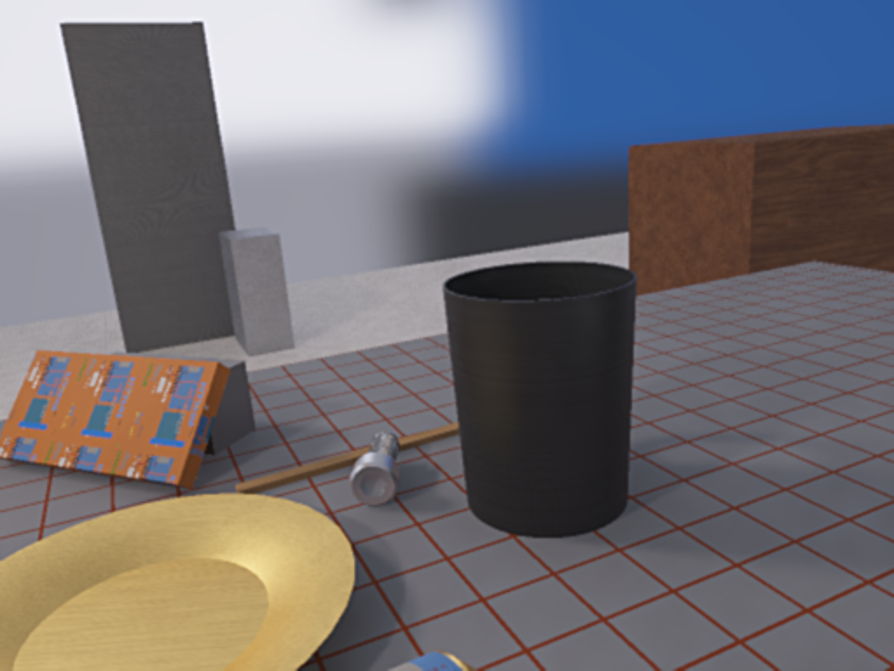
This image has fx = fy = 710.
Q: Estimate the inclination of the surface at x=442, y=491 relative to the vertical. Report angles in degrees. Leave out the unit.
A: 90
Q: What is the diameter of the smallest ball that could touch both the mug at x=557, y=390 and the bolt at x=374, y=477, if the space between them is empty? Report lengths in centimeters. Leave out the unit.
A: 3
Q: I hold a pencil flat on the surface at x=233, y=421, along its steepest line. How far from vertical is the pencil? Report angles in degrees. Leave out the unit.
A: 0
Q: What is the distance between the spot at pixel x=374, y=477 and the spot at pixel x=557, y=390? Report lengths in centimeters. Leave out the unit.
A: 12
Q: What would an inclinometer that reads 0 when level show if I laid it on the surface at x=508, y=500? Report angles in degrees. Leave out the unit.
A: 88
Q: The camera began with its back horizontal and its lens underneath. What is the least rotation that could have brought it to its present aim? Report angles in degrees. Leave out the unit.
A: 74
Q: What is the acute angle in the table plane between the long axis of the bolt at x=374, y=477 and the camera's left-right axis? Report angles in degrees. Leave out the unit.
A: 87
